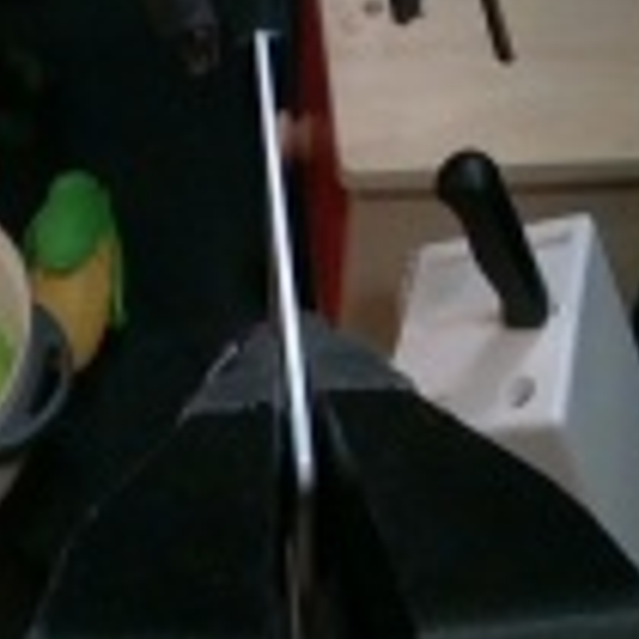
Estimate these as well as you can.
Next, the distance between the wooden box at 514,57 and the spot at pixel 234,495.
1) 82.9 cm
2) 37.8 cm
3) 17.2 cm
2
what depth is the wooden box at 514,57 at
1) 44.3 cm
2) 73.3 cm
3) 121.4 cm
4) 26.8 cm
1
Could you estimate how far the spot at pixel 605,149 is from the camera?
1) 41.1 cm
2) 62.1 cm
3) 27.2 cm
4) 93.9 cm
1
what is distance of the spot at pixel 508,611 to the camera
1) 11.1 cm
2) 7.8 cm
2
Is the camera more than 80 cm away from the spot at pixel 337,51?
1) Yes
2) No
2
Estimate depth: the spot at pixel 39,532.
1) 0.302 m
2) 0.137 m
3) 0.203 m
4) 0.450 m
4
